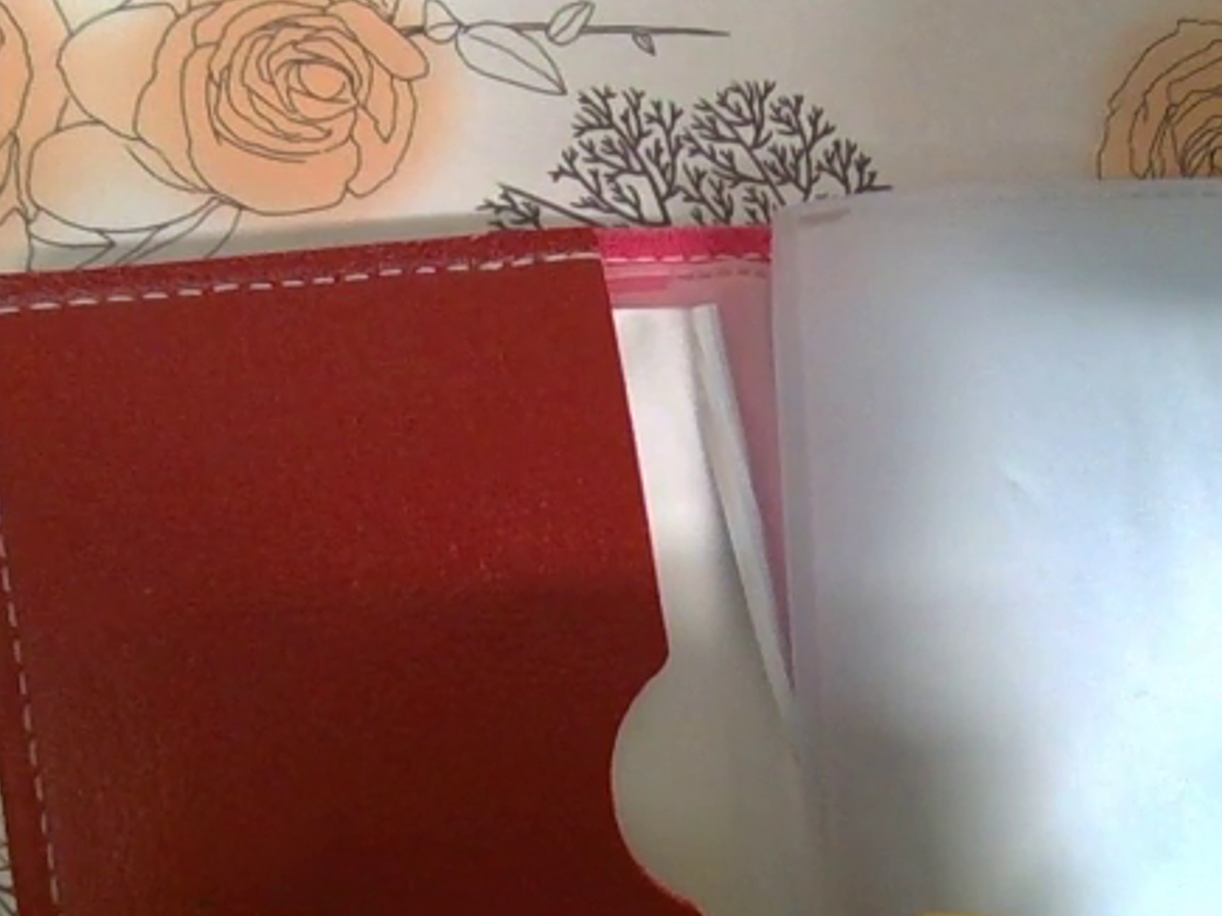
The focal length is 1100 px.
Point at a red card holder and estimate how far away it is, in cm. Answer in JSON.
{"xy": [310, 538], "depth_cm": 9.6}
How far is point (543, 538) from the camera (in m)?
0.098
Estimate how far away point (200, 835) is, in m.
0.093
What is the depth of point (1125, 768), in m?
0.103
